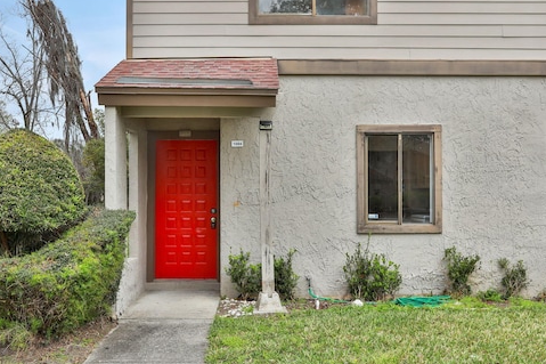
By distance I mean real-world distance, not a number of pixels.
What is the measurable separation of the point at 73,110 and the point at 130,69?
1123 centimetres

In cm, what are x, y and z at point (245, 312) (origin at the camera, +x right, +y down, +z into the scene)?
(-35, 163, 522)

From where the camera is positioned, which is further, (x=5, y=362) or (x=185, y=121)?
(x=185, y=121)

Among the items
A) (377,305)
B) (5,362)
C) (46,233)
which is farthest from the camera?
(377,305)

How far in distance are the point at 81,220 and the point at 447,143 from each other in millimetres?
5081

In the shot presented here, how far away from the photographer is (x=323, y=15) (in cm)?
637

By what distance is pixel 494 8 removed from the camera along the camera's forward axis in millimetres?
6486

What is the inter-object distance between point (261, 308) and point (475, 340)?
2.37m

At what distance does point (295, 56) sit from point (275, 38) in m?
0.41

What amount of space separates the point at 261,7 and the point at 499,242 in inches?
194

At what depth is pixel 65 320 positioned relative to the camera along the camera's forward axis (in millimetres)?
3837

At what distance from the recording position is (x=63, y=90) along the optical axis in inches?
624

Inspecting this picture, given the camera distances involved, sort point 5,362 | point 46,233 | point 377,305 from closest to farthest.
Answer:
point 5,362 → point 46,233 → point 377,305

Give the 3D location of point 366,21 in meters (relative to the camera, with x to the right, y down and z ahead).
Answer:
(1.36, -2.36, 6.34)

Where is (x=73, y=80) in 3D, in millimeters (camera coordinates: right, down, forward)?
(-7586, -3849, 15672)

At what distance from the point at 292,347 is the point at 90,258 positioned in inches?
83.1

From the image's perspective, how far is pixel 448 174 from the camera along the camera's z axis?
6.27 metres

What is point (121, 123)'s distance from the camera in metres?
5.40

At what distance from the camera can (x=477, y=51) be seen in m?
6.43

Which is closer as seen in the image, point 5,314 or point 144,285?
point 5,314

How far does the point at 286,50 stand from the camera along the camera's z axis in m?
6.27

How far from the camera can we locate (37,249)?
427 cm

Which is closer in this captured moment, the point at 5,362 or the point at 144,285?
the point at 5,362
